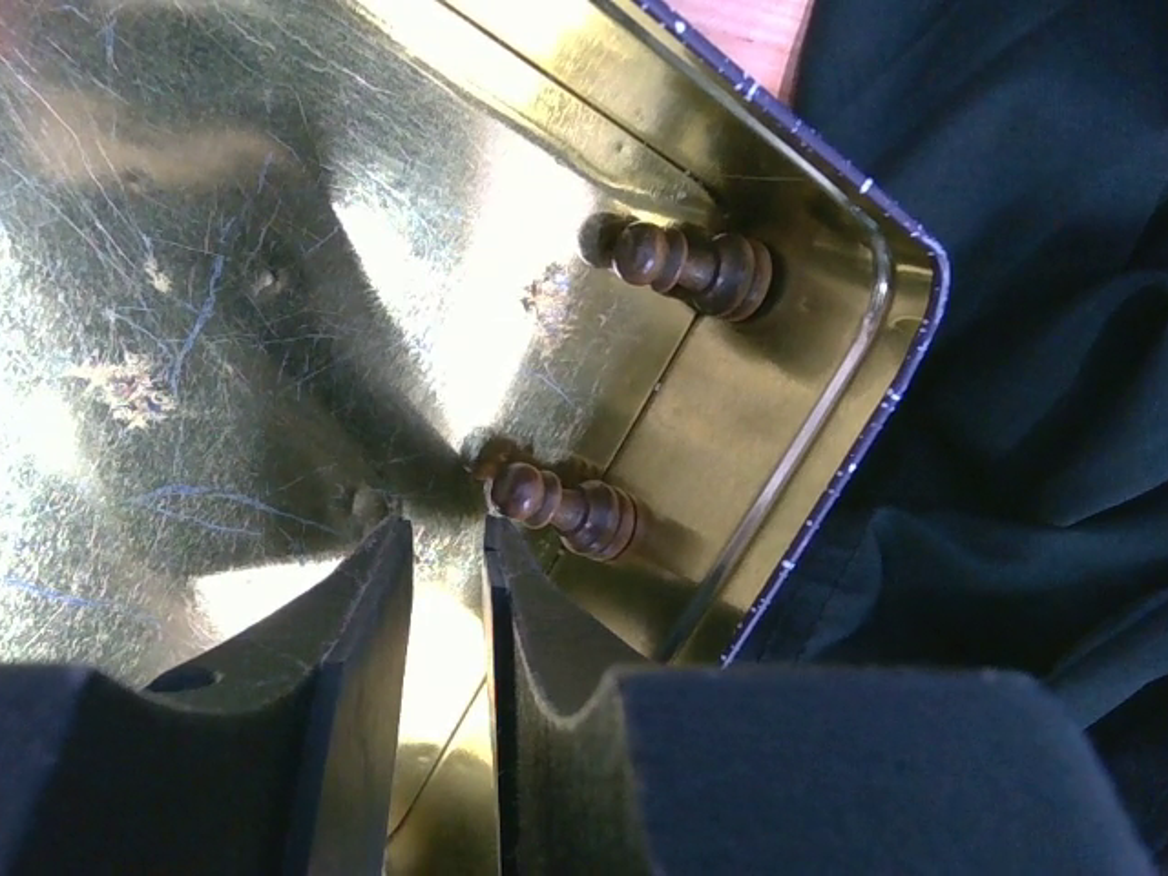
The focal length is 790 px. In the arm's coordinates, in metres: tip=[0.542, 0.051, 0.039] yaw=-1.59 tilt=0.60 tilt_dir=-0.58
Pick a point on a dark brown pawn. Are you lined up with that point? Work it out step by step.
Dark brown pawn: at (588, 511)
Spot straight below the gripper: (431, 515)
Offset right in the image ≈ 0.028 m
Offset up in the image ≈ 0.003 m
Image right, in the arm's axes = (cos(yaw), sin(yaw)) = (cos(-1.59), sin(-1.59)) = (-0.019, -1.000)
Image up, in the arm's axes = (-sin(yaw), cos(yaw)) = (1.000, -0.019)
Move = offset right × image right + offset up × image up = 0.028 × (-0.019, -1.000) + 0.003 × (1.000, -0.019) = (0.002, -0.028) m
Goal = tip + move = (0.542, 0.051) + (0.002, -0.028) = (0.544, 0.023) m
Length of the move = √(0.002² + (-0.028)²) = 0.028 m
Lined up (within 0.02 m)? 0.028 ≥ 0.02, so no
